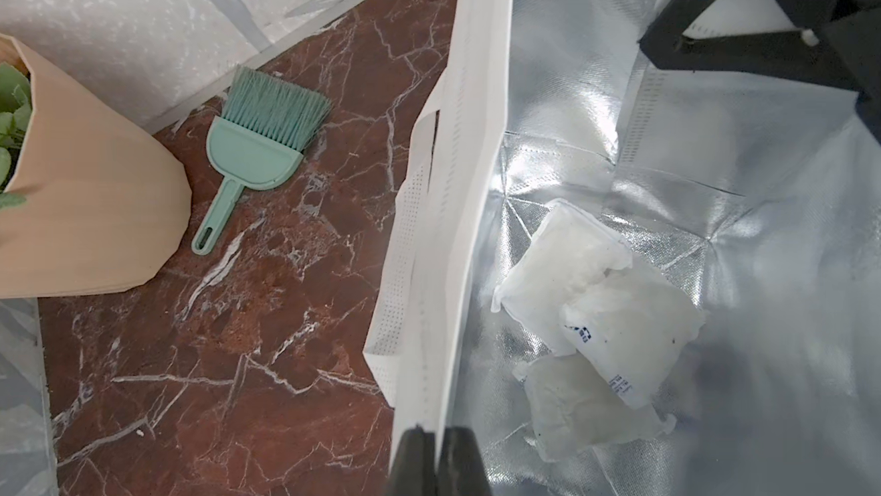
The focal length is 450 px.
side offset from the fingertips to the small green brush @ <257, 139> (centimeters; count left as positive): 19.4
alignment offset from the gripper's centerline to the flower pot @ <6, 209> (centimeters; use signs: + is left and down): 29.2, 5.6
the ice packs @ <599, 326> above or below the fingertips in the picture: above
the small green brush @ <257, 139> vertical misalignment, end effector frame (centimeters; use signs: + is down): 7.9
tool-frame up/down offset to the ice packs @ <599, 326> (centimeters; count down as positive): 12.1
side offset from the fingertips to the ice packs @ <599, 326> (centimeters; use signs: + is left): -10.8
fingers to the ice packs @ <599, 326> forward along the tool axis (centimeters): 17.0
